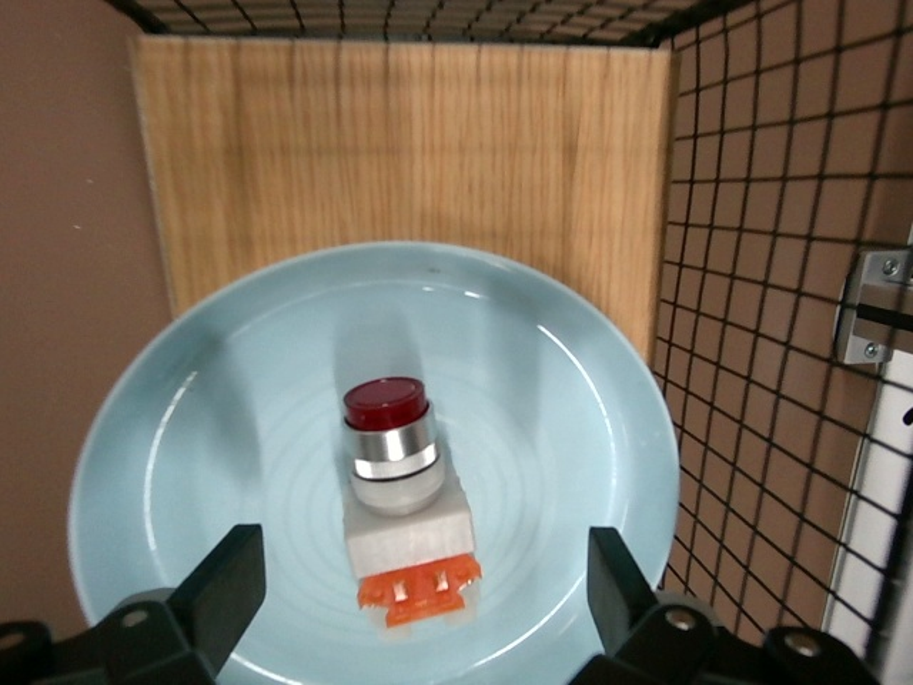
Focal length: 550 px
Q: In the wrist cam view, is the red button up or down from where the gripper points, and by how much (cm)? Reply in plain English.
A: In the gripper's frame, the red button sits relative to its pointing line, up or down, at 4.6 cm up.
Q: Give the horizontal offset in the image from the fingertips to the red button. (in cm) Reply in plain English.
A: In the left-right direction, the red button is displaced from the claw by 1.0 cm left.
